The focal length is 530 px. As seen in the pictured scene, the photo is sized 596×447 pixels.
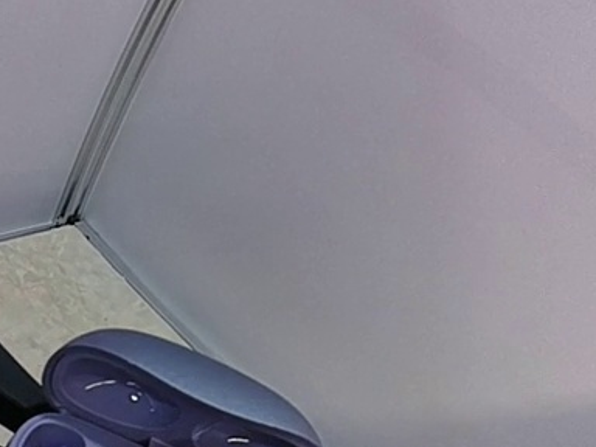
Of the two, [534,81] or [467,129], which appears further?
[467,129]

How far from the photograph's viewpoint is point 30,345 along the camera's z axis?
0.542m

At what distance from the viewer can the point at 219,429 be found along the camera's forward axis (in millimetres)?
97

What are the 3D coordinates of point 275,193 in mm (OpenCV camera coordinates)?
(-28, -37, 652)

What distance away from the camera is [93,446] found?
0.298ft

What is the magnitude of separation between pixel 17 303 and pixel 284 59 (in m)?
0.441

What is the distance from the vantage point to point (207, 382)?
0.098 metres

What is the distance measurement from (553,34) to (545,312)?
0.961 ft

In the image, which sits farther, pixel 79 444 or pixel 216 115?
pixel 216 115

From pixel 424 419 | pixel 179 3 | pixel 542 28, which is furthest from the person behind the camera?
pixel 179 3

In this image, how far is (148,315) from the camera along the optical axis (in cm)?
70.0

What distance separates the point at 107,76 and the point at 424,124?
0.435 m

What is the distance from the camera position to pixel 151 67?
70.2 centimetres

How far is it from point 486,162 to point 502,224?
2.66 inches

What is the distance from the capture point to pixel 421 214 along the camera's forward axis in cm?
57.8

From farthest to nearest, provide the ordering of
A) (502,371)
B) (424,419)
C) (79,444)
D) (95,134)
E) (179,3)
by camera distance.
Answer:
(95,134) → (179,3) → (424,419) → (502,371) → (79,444)

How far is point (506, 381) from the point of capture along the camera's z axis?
1.838ft

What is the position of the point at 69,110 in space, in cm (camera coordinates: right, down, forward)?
(-31.2, -15.8, 67.1)

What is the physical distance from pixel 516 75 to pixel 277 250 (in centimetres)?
35.3

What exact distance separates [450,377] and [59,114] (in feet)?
1.989

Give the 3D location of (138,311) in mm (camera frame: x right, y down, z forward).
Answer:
(-218, 120, 698)

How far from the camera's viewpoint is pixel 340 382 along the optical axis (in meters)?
0.652

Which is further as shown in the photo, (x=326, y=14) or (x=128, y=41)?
(x=128, y=41)
